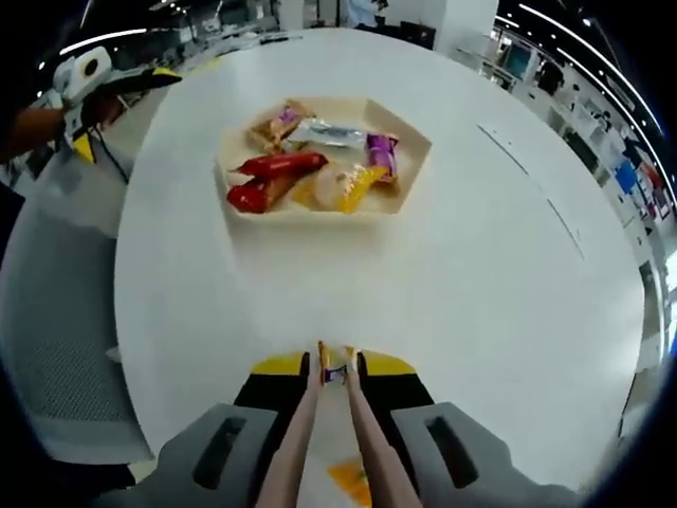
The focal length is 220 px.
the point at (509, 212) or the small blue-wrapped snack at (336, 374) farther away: point at (509, 212)
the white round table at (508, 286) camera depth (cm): 16.3
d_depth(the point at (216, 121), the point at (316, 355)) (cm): 13.9
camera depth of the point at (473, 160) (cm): 24.2
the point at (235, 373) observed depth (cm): 13.3
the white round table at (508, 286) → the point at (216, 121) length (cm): 44.9
